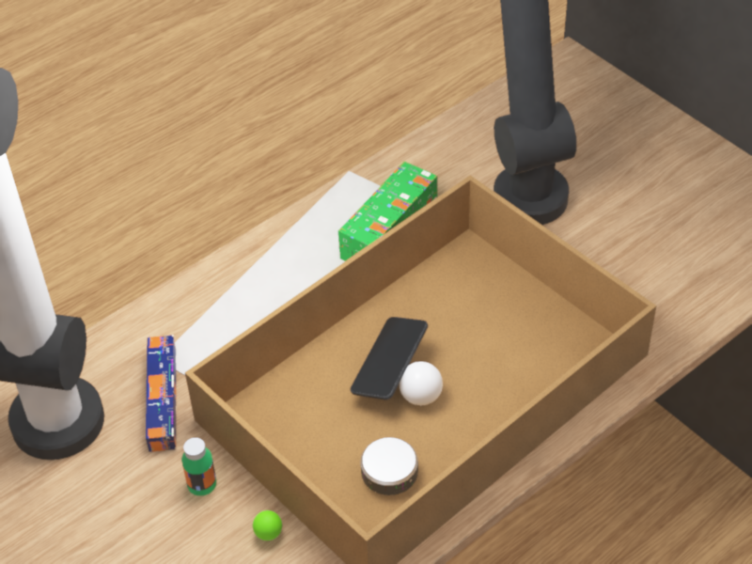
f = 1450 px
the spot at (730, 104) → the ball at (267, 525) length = 1.14 m
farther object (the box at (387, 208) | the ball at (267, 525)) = the box
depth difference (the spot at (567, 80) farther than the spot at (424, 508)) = 0.72 m
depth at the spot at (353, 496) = 2.14 m
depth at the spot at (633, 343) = 2.24 m
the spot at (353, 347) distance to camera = 2.33 m
